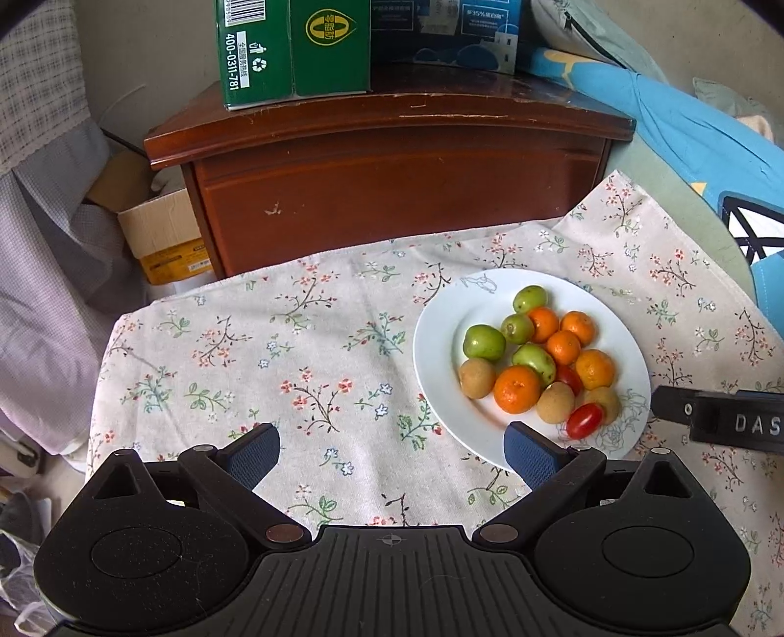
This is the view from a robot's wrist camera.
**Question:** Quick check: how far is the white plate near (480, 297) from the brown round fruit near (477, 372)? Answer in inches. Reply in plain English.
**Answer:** A straight line from the white plate near (480, 297) to the brown round fruit near (477, 372) would be 3.7 in long.

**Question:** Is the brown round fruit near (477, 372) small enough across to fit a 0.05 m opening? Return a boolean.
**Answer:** true

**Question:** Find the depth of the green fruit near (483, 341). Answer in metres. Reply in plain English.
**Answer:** Looking through the camera, the green fruit near (483, 341) is about 0.260 m away.

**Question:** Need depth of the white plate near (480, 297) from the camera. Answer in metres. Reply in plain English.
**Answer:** The white plate near (480, 297) is at a depth of 0.317 m.

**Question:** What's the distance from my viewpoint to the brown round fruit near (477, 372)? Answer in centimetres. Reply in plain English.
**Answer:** The brown round fruit near (477, 372) appears at a camera distance of 24.6 cm.

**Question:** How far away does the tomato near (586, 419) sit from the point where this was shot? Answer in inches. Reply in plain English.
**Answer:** Seen from the camera, the tomato near (586, 419) lies at a depth of 8.6 in.

